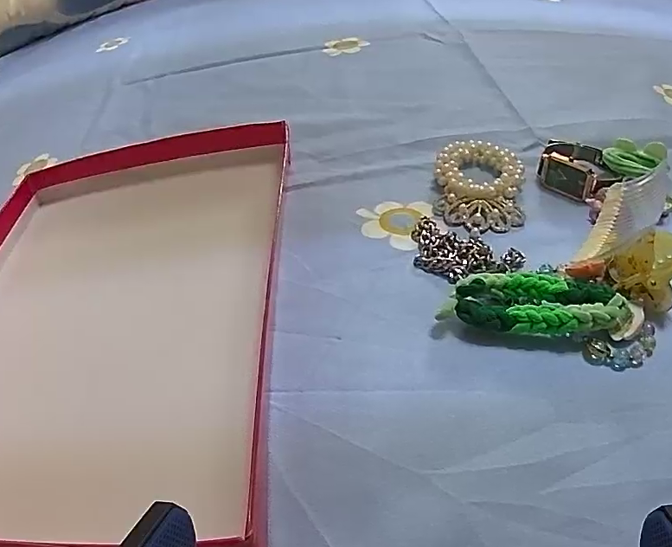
The distance between the camera and the spot at pixel (413, 361) comes out to 22.5 cm.
The distance between the camera and the spot at pixel (361, 46) comes out to 51.3 cm.
The distance between the camera and the spot at pixel (547, 229) comes out to 28.8 cm.
